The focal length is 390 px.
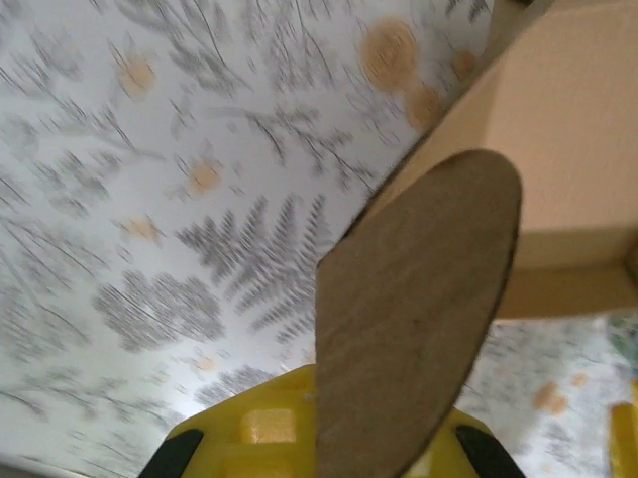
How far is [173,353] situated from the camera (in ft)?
0.80

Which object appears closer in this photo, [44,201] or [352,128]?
[44,201]

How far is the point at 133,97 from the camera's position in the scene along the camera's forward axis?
7.51 inches

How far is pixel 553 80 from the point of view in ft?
0.48

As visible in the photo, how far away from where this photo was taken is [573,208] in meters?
0.19

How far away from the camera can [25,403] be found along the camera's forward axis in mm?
220

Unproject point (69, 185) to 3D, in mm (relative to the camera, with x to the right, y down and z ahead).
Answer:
(-123, -26, 192)

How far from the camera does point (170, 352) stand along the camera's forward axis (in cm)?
24.3

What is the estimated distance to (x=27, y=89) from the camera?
174mm

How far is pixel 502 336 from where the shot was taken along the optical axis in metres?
0.37

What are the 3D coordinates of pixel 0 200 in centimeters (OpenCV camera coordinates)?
(-14.9, -1.8, 18.4)

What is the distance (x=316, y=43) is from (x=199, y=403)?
0.24 m

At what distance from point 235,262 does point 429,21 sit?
7.39 inches

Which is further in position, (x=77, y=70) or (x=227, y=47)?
(x=227, y=47)

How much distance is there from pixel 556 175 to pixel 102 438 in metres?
0.29

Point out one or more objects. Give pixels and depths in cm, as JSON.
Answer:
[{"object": "box panel", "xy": [571, 138], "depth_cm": 16.3}]

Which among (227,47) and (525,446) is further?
(525,446)

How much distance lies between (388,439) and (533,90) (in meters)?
0.14
